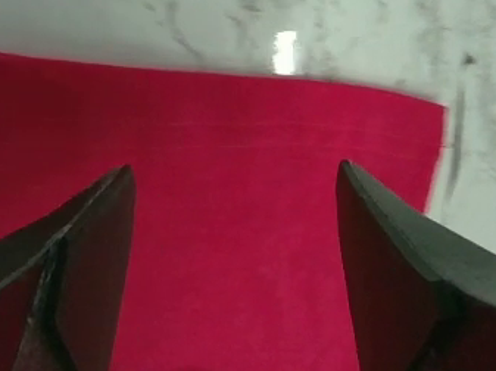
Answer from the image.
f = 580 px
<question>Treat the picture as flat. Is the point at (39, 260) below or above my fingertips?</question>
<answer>Below.</answer>
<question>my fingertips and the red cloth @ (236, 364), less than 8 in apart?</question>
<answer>Yes.</answer>
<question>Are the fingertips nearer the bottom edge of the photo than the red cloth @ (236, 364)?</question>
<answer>No.</answer>
